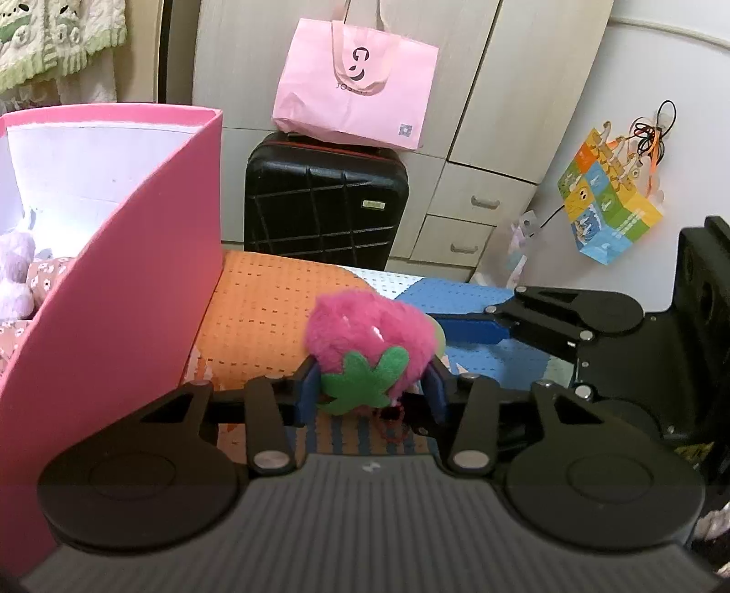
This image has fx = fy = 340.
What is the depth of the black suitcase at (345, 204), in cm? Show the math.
True size ≈ 34.7 cm
Endpoints: (244, 188), (402, 213)
Apparent size = √((402 - 244)² + (213 - 188)²) = 160 px
Distance from the camera = focal length × true size / apparent size = 340 × 34.7 / 160 = 73.7 cm
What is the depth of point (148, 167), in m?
0.159
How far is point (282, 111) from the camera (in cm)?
62.0
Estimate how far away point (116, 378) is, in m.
0.083
